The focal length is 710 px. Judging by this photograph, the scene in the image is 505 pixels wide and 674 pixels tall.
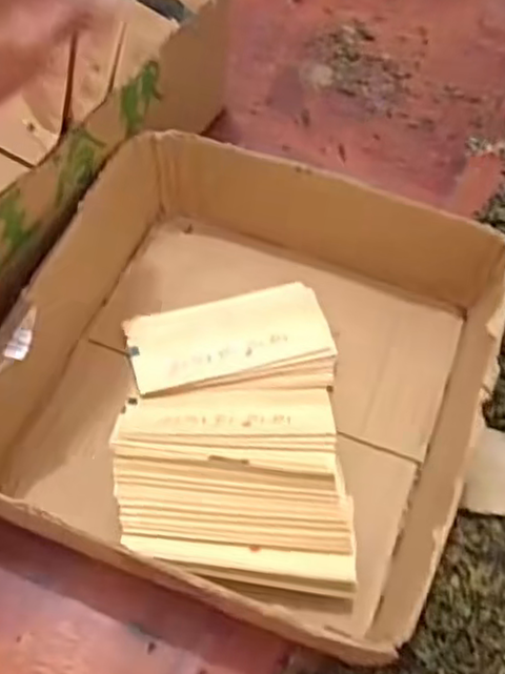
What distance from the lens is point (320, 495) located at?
1.140 ft

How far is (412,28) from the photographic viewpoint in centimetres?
56.9

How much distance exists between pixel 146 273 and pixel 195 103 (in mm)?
120

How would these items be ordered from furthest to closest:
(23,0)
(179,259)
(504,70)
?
(504,70), (179,259), (23,0)

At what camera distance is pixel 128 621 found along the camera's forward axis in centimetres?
35.4

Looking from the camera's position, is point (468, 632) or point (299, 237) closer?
point (468, 632)

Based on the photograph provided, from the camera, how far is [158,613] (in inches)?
14.00

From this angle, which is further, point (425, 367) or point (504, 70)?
point (504, 70)

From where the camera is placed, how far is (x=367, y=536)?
0.369 m

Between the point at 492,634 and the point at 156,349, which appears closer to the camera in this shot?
the point at 492,634

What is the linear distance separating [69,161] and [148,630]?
0.240 m

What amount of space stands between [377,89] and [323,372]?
0.253 metres

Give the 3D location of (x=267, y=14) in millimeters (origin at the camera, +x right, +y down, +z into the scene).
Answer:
(12, -258, 567)

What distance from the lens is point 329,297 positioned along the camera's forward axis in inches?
17.27

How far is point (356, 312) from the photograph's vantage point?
434mm

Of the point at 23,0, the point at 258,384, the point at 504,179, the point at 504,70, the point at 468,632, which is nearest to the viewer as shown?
the point at 23,0

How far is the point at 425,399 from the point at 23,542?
0.233m

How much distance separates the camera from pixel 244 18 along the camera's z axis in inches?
22.13

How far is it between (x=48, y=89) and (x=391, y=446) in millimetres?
328

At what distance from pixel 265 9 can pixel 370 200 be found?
0.263 m

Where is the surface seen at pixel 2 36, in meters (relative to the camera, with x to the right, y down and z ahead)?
(-0.086, -0.103, 0.242)

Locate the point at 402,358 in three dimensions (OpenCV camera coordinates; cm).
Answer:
(8.9, 1.3, 41.9)

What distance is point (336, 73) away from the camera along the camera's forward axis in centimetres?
53.9
